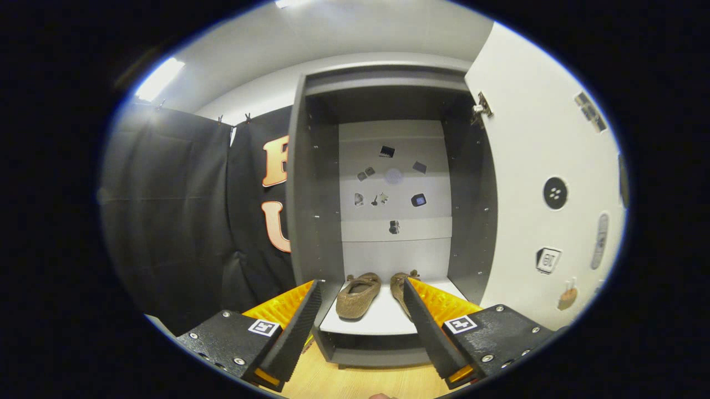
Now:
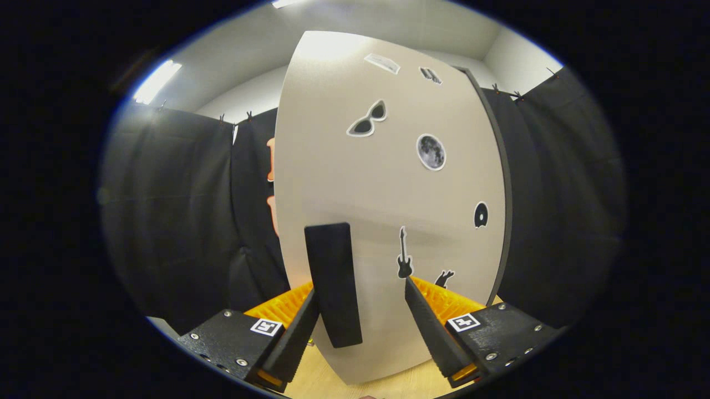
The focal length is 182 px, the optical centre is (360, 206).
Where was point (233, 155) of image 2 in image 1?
[229, 158]
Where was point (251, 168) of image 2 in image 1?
[247, 171]
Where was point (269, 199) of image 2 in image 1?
[264, 205]
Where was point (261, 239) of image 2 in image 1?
[255, 244]
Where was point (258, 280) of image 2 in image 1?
[251, 285]
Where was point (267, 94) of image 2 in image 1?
[267, 96]
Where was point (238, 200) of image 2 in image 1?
[233, 204]
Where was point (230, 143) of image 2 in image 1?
[227, 145]
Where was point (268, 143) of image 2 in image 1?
[265, 146]
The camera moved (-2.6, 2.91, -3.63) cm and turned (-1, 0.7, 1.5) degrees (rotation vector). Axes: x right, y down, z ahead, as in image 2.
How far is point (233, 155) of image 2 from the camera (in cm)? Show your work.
Same point in image 1: (229, 158)
Lens distortion: too large to triangulate
Depth ≈ 88.8 cm
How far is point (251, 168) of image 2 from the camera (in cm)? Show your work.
Same point in image 1: (247, 171)
Lens distortion: too large to triangulate
Depth ≈ 86.5 cm
